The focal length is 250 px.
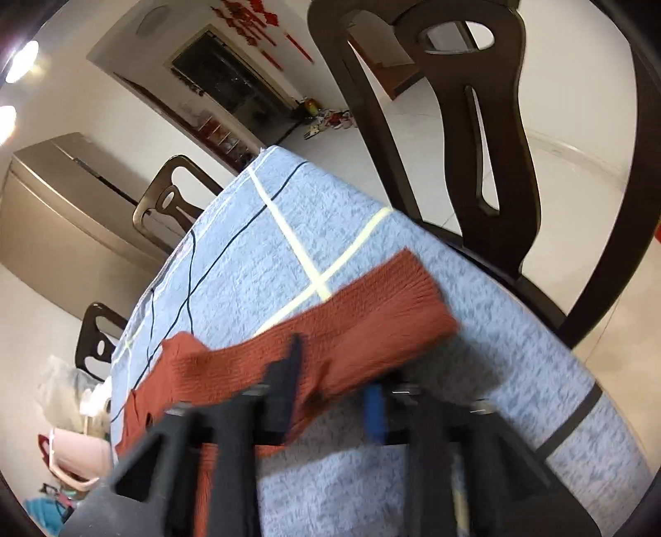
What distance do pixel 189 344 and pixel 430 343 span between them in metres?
0.24

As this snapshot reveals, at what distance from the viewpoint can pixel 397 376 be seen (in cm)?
9.5

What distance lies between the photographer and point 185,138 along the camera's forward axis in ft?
4.60

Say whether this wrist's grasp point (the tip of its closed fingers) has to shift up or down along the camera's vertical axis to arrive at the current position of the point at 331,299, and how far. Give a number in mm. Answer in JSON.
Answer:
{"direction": "up", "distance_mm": 24}

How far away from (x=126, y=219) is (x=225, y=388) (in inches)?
49.90

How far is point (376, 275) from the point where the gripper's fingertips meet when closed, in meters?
0.05

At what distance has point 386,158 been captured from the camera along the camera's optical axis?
0.33 m

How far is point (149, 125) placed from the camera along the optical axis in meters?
1.21

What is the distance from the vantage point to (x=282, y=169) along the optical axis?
0.30 m

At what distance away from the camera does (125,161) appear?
123.5cm

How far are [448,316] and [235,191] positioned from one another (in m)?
0.40

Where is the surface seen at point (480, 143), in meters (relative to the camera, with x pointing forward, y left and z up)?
(0.202, -0.158, 0.140)

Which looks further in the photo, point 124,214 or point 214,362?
point 124,214

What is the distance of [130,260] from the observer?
0.90 meters

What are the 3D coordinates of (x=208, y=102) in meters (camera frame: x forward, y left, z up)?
(2.244, 1.426, 2.095)

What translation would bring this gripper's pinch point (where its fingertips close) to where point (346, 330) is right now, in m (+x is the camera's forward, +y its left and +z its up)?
(0.005, -0.009, 0.009)

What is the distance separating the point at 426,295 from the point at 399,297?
1.3cm

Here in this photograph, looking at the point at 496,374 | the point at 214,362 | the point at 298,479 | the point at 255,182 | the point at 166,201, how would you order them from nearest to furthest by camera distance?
the point at 496,374 → the point at 298,479 → the point at 214,362 → the point at 255,182 → the point at 166,201

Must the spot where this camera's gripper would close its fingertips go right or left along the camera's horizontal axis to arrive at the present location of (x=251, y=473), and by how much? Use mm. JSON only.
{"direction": "left", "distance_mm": 20}

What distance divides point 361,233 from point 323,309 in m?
0.06

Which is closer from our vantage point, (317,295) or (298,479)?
(298,479)

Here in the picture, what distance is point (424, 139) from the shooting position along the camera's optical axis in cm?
134.2

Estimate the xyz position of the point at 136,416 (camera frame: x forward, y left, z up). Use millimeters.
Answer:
(277, 307, -221)

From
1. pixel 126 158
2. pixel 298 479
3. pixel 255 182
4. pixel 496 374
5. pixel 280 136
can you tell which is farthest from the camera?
pixel 280 136

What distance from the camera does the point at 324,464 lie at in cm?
10.2

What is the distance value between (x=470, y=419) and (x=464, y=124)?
0.26m

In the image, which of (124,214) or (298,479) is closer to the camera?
(298,479)
